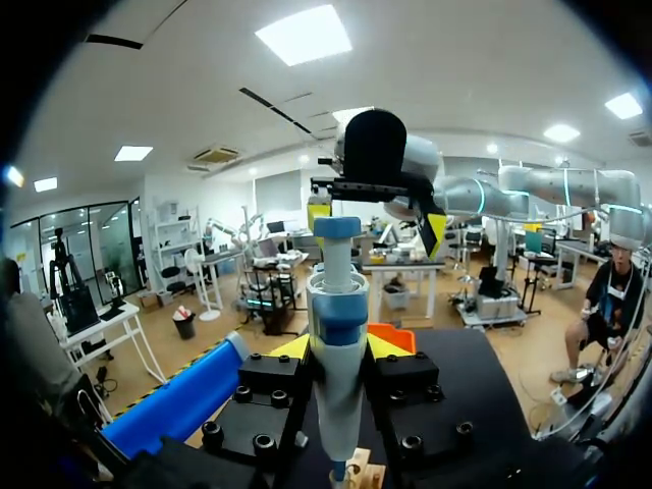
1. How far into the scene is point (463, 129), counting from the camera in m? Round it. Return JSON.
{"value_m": 2.8}
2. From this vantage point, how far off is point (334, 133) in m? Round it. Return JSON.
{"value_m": 3.4}
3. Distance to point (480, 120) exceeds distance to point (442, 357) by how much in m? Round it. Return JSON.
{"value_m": 1.8}
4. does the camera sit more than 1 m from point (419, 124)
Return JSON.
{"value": true}
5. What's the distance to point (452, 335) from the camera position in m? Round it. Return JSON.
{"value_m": 0.6}
